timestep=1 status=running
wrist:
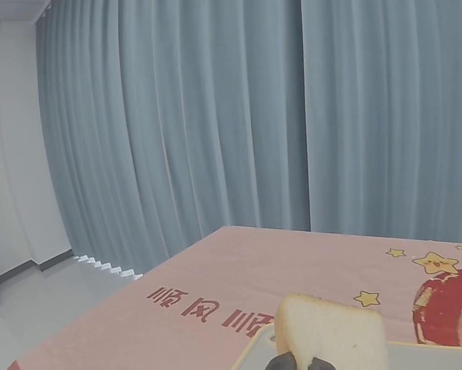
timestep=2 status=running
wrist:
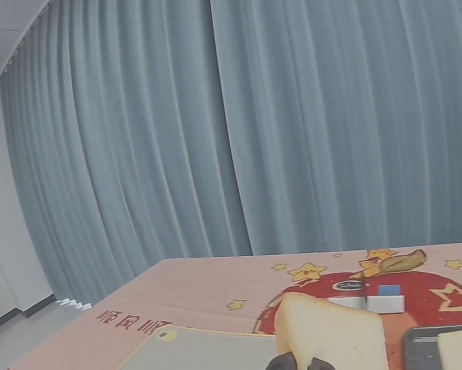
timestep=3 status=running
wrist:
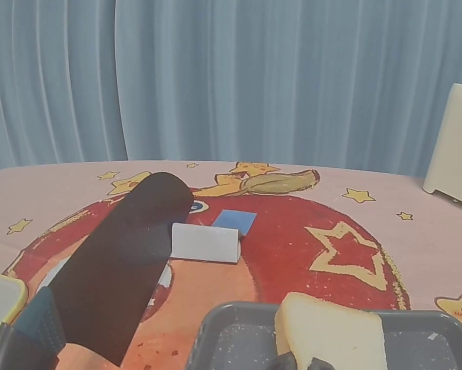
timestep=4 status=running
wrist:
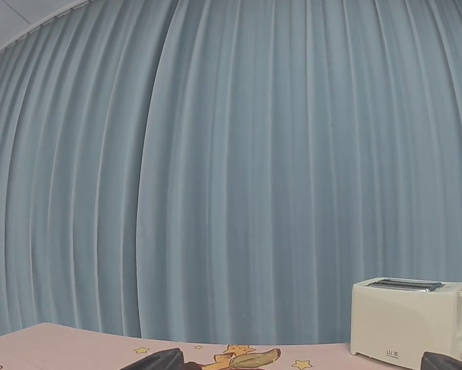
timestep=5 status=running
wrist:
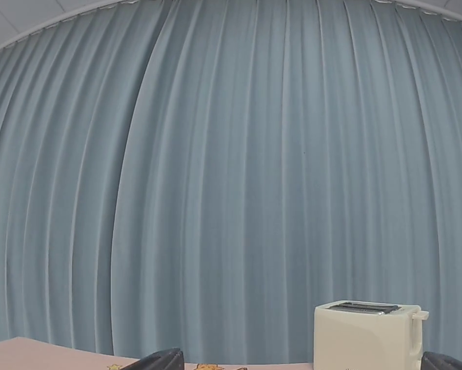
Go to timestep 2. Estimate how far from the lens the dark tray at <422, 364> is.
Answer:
0.18 meters
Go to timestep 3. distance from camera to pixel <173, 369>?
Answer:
0.12 meters
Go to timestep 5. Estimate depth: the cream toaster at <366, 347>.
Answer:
0.37 meters
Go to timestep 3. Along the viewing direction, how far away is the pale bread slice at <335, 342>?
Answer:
0.09 meters
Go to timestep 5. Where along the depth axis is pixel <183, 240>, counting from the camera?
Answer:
1.18 meters
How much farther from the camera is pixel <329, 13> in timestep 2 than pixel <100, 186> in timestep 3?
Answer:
0.52 meters
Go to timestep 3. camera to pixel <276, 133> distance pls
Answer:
0.88 meters
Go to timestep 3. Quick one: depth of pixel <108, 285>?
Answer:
0.13 meters
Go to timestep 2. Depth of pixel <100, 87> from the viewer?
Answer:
1.60 meters
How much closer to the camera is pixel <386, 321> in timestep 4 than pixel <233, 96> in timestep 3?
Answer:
0.50 meters
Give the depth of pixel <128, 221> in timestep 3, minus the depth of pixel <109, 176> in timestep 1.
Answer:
-1.81 meters
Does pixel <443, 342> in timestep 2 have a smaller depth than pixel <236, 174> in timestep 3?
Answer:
yep
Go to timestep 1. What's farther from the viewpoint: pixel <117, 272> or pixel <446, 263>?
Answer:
pixel <117, 272>
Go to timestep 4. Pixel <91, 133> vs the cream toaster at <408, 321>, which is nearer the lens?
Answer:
the cream toaster at <408, 321>
